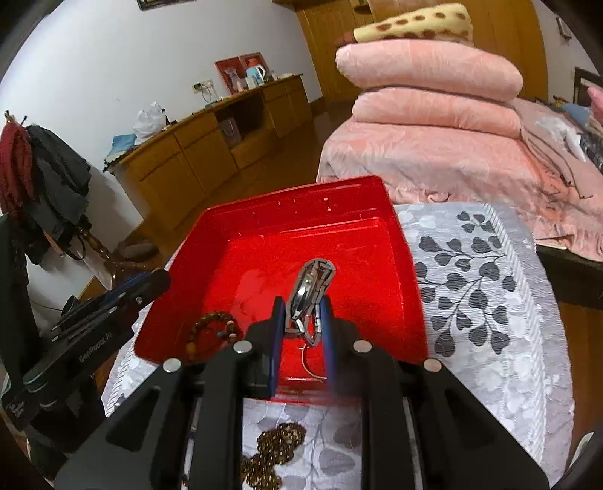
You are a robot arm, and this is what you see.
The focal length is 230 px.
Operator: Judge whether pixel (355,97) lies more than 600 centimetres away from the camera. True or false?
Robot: False
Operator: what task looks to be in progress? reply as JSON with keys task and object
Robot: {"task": "moving an item into or out of a red tray", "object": "silver metal band, likely a watch or bracelet"}
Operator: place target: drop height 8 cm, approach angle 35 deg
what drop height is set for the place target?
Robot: 8 cm
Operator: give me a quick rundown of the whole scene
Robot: A black gripper holds a silver metal band over a red tray on a grey and white leaf-patterned cloth, with beaded items in and near the tray. Behind it is a room with a bed piled with pink rolled bedding and a long wooden cabinet against a white wall. Clothes hang on the left.
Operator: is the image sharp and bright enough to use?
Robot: Yes, it's evenly lit and mostly sharp, with some glare in the middle.
